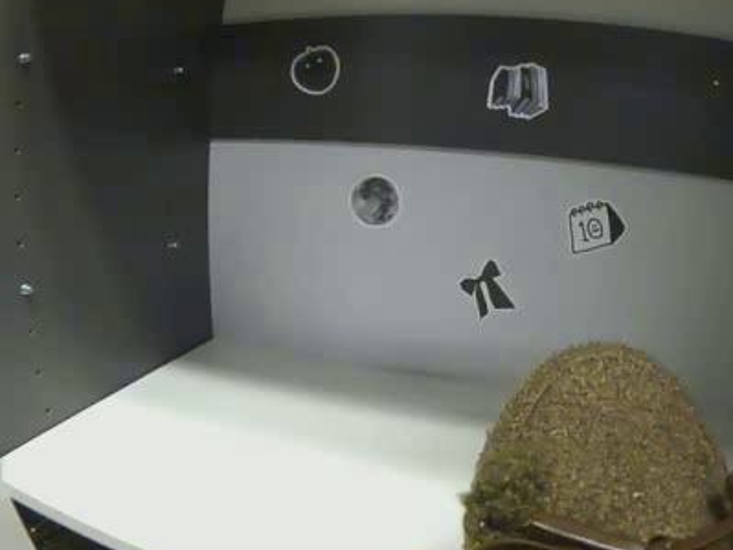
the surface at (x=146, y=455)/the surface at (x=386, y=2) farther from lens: the surface at (x=386, y=2)
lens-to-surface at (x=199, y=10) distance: 18 inches
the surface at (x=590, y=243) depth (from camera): 16 inches
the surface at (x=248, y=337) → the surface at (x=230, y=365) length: 2 inches
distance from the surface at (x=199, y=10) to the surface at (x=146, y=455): 16 inches
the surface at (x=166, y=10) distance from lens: 16 inches
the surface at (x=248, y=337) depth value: 22 inches
